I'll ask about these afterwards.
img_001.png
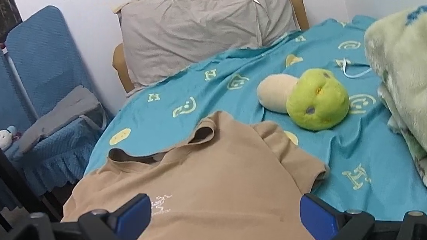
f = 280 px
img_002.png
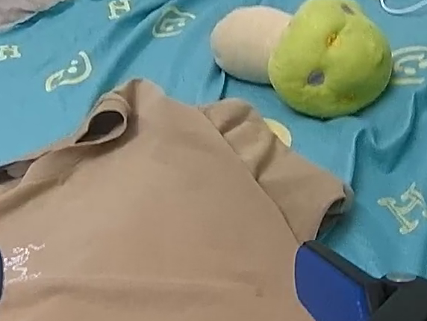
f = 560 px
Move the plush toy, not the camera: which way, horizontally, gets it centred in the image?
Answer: left
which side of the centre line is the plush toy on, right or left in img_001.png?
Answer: right
